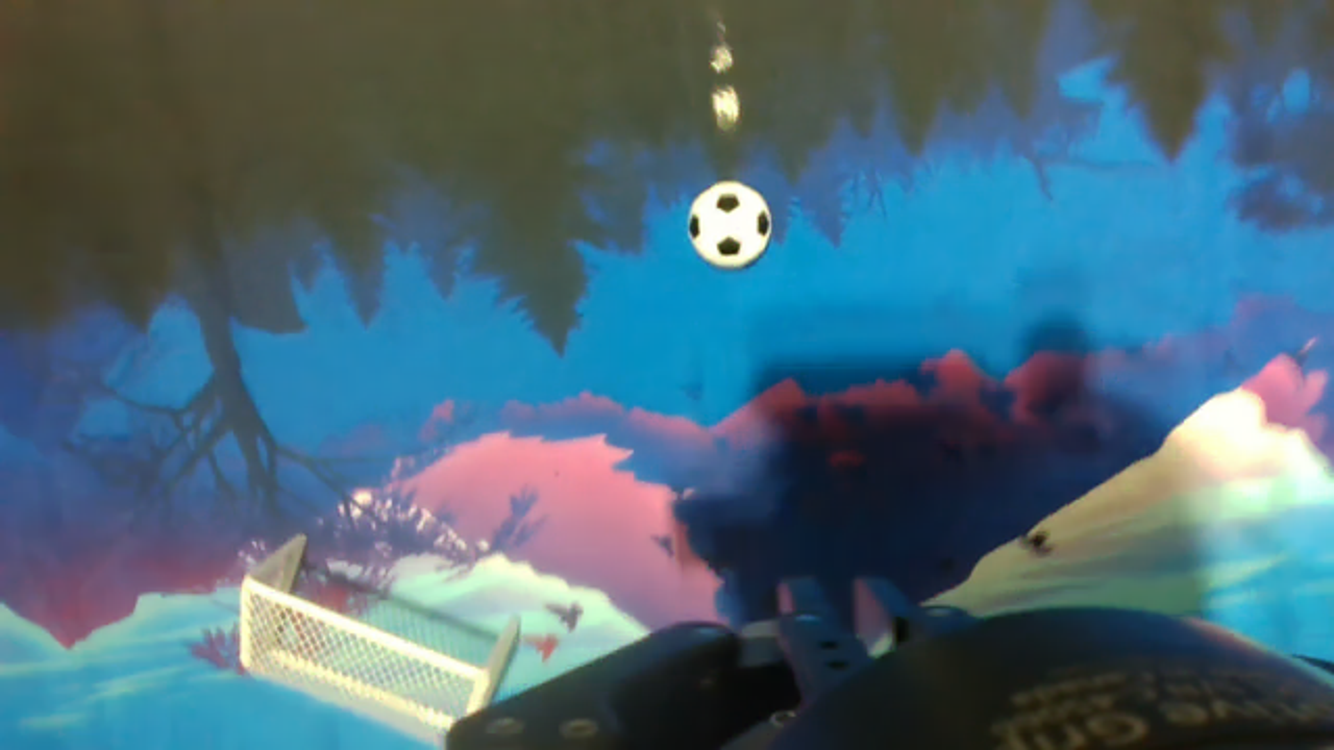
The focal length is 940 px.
The camera's distance to the ball comes out to 391 mm.
The ball is roughly 34 mm across.
